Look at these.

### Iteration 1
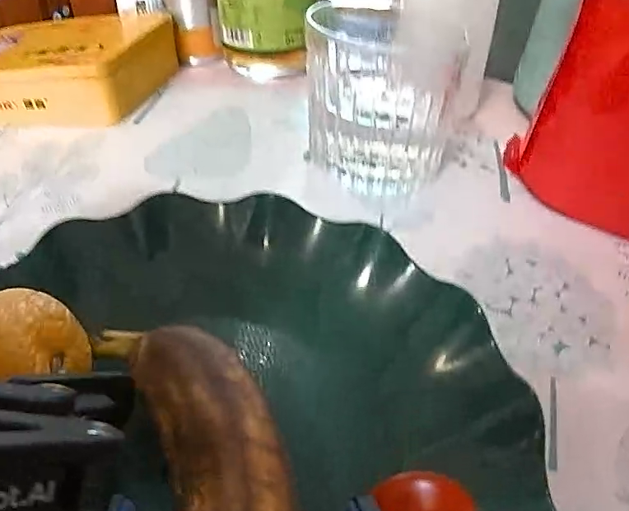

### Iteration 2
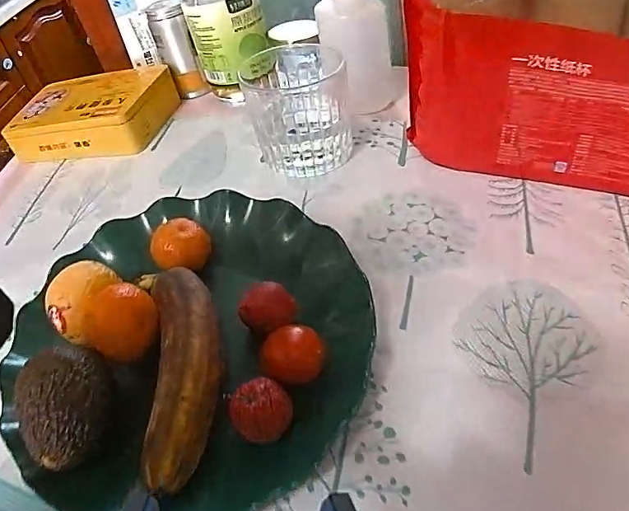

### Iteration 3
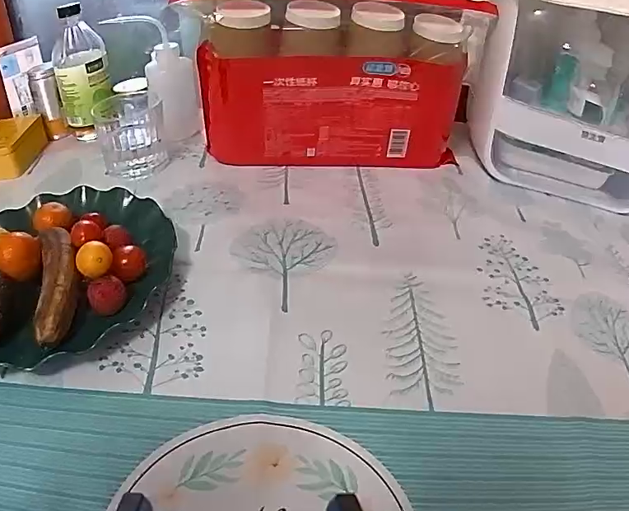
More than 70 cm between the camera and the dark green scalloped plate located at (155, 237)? No
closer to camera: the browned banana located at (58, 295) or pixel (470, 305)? browned banana located at (58, 295)
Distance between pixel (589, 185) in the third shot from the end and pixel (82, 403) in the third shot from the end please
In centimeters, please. 26.9
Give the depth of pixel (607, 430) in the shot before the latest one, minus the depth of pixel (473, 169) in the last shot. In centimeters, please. -38.2
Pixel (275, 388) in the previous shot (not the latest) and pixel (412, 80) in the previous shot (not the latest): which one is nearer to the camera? pixel (275, 388) in the previous shot (not the latest)
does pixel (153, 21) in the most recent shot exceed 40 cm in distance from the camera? Yes
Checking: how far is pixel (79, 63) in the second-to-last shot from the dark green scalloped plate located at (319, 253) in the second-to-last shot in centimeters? 164.6
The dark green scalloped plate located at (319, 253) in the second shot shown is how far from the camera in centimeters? 32.1
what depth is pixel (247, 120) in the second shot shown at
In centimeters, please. 48.1
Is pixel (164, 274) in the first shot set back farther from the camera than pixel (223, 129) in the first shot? No
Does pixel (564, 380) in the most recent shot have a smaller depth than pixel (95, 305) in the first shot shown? No
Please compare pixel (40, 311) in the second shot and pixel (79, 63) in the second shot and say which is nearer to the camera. pixel (40, 311) in the second shot
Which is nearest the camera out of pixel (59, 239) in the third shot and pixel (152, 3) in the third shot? pixel (59, 239) in the third shot
